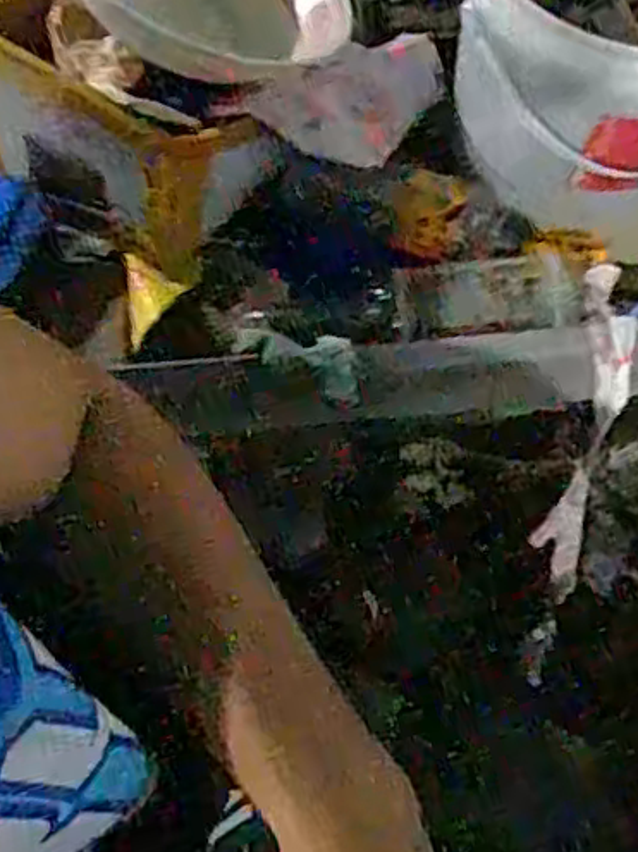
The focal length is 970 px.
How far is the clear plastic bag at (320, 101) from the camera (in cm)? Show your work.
Edges: (253, 120), (433, 42)
Real size: about 13.2 cm
Apparent size = sqrt((433 - 253)^2 + (120 - 42)^2) = 196 px
Distance = focal length * real size / apparent size = 970 * 13.2 / 196 = 65.3 cm
